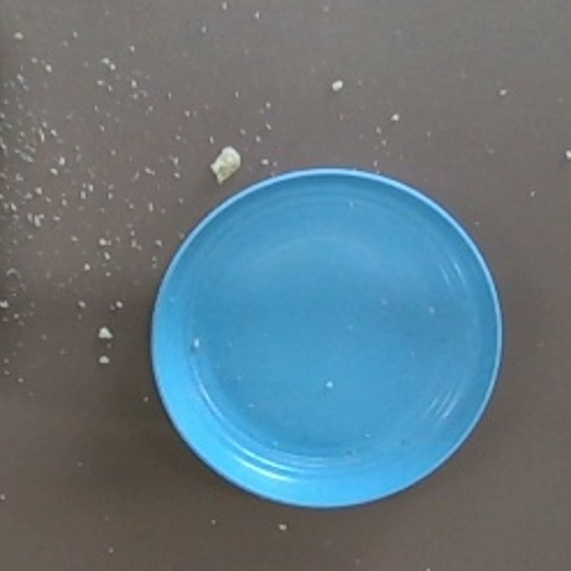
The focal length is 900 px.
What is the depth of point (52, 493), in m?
0.558
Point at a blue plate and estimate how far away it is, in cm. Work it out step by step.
Position in the image: (327, 338)
Opposite edges: (153, 338), (500, 338)
Size in the image = 500 - 153 = 347 px
Physical size ≈ 19.6 cm
Distance = focal length × physical size / size in the image = 900 × 19.6 / 347 = 50.8 cm
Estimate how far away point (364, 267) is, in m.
0.512
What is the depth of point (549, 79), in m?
0.491
